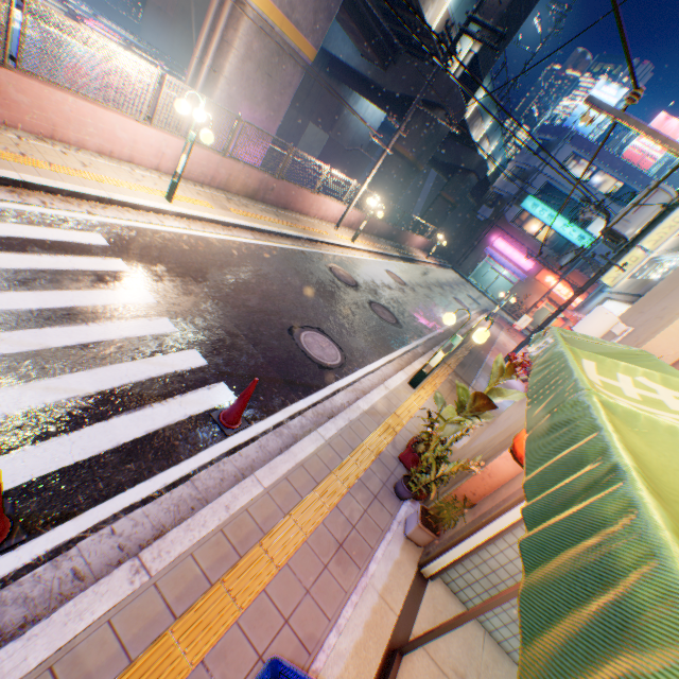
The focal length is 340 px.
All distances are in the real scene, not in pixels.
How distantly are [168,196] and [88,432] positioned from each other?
6617 mm

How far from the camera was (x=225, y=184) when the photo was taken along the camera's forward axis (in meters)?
11.0

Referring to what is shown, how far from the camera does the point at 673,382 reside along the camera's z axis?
2.24 m

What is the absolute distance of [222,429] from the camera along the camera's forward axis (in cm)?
446

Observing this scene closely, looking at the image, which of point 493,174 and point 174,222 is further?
point 493,174

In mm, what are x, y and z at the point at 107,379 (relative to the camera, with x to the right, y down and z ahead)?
(-2787, 478, 4082)

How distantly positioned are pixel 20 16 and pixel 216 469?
105ft

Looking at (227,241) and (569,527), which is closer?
(569,527)

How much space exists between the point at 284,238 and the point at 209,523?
10.1m

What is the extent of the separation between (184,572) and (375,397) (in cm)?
459

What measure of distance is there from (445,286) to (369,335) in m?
17.0

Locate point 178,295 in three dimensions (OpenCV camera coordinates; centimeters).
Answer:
(-288, -79, 609)

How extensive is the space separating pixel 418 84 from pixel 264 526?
24.1 meters

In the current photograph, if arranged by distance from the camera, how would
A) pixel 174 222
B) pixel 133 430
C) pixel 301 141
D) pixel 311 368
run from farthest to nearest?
pixel 301 141 > pixel 174 222 > pixel 311 368 > pixel 133 430

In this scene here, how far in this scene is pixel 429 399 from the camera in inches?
328

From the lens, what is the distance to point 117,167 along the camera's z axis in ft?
26.5

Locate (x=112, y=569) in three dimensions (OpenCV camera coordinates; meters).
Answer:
(-1.88, 1.90, 2.81)

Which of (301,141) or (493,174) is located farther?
(493,174)

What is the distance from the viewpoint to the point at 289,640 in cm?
298

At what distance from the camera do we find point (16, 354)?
145 inches

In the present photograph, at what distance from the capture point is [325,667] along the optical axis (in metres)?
2.98

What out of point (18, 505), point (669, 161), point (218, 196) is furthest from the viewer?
point (669, 161)

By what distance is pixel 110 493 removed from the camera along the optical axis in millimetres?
3223
